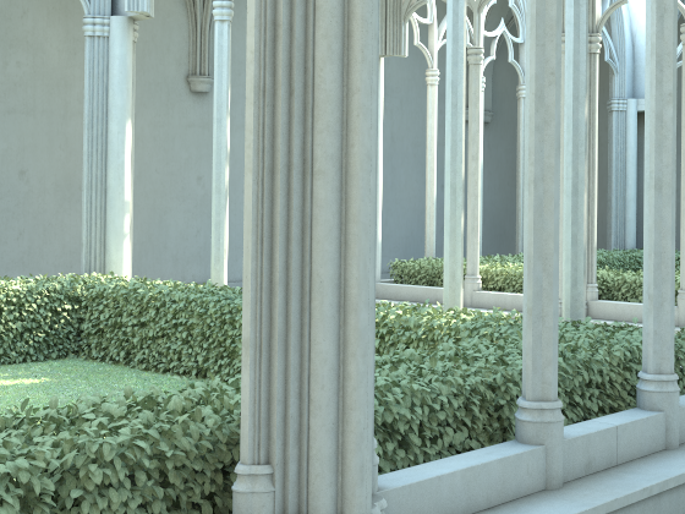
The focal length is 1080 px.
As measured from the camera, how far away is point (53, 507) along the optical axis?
14.0 ft

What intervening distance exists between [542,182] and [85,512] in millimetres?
2793

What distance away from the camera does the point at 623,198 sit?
22400 mm

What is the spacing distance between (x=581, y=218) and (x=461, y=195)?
1.28m

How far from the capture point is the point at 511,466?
212 inches

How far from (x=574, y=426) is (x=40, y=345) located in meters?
7.37

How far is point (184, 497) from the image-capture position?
4.48 m

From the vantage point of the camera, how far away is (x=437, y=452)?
18.4ft

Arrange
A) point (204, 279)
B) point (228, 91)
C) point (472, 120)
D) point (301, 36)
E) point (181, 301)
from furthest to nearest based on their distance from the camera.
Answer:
point (204, 279)
point (472, 120)
point (228, 91)
point (181, 301)
point (301, 36)

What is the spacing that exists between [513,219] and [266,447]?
75.9 ft

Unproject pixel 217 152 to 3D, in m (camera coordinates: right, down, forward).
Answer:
(-1.38, -1.16, 12.05)

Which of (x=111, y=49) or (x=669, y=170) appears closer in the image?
(x=669, y=170)

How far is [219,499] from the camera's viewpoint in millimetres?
4595

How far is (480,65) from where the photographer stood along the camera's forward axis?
15252mm

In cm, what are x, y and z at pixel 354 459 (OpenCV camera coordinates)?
(5, 78, 428)

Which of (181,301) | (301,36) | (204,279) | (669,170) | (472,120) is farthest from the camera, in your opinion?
(204,279)

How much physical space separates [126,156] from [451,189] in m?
5.22

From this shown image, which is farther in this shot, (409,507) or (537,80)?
(537,80)

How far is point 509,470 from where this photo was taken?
538 cm

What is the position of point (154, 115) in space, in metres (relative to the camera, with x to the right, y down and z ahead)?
(-3.29, -2.49, 19.11)

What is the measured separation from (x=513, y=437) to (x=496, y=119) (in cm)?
2077

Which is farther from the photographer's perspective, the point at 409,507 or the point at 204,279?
the point at 204,279

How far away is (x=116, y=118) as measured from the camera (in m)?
13.3
